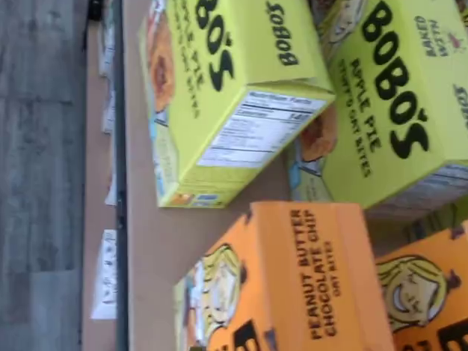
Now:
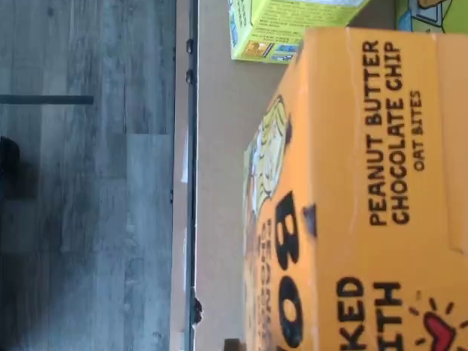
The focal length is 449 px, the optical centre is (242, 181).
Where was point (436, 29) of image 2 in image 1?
[317, 178]
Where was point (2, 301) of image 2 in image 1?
out of view
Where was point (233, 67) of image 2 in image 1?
[160, 213]
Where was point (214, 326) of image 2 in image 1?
out of view
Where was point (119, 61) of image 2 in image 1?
[24, 200]
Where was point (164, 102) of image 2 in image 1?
[72, 237]
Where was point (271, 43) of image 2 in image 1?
[193, 194]
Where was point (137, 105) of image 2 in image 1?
[43, 243]
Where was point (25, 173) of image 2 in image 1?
out of view
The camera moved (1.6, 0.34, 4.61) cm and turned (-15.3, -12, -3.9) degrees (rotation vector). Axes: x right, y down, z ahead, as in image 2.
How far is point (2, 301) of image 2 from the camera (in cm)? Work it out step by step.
Same point in image 1: out of view, so can't triangulate
Estimated depth ≈ 89.2 cm
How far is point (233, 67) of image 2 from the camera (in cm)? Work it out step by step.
Same point in image 1: (160, 213)
Lens distortion: small
Corrected for the turn = (160, 213) rotated by (15.3, 12, 3.9) degrees = (257, 90)
Disparity in x = 257 - 233 = 24 px
Pixels from centre = 257 - 242 = 15 px
Depth = (focal length * move right - pixels from centre * move ahead) / disparity = (449 * 1.6 - 15 * 4.61) / 24 = (718.4 - 69.15) / 24 = 649.25 / 24 = 27.1 cm
